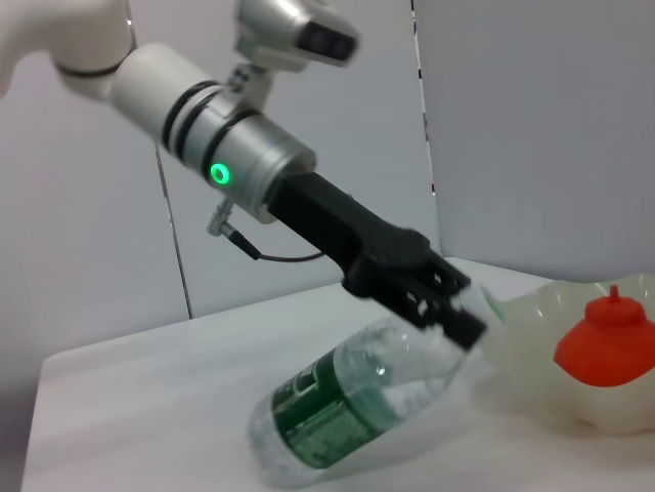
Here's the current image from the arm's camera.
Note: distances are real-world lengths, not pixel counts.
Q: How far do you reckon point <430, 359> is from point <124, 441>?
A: Just about 275 millimeters.
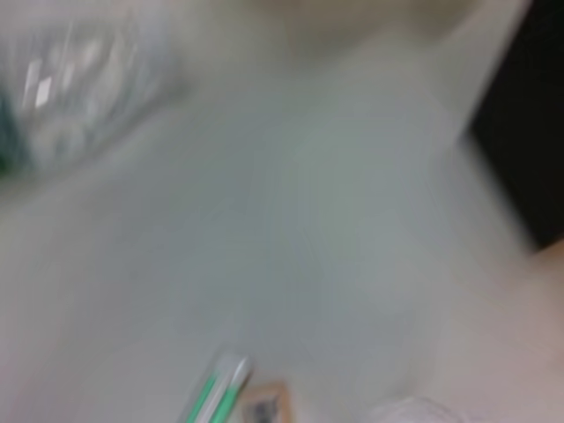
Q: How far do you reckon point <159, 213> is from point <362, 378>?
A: Just about 143 millimeters.
